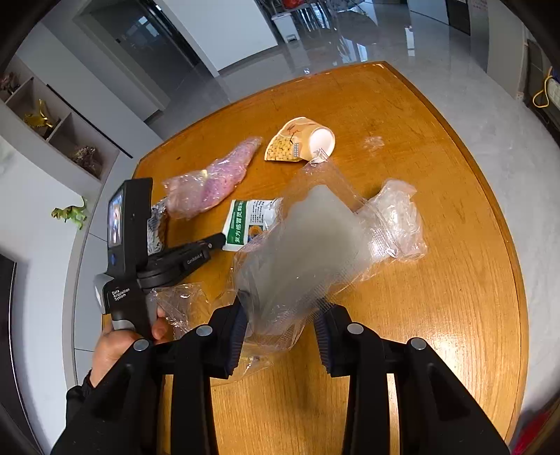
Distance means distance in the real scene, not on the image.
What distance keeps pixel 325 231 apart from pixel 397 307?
0.464ft

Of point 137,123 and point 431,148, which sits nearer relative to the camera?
point 431,148

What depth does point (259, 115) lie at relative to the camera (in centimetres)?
38.5

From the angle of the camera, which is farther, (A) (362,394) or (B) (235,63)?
(B) (235,63)

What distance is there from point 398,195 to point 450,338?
0.153 metres

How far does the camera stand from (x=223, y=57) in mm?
1679

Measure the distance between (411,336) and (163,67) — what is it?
357.5 centimetres

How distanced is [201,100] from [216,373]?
7.296ft

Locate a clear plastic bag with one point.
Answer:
[308,245]

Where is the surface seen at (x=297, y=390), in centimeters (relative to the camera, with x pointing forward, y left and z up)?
(18.1, -1.9, -16.0)

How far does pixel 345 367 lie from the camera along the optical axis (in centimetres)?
6.3

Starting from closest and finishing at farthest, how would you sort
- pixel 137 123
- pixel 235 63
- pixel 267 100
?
pixel 267 100 → pixel 137 123 → pixel 235 63

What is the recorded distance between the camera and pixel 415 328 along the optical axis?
0.538 ft

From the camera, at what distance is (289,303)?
99mm

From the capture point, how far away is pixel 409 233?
0.553 ft

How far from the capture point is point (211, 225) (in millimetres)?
311

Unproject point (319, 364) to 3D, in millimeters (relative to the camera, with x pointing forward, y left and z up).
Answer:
(186, -41, -128)

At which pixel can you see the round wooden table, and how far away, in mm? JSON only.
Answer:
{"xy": [455, 280], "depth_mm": 162}

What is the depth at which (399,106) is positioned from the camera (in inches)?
10.59
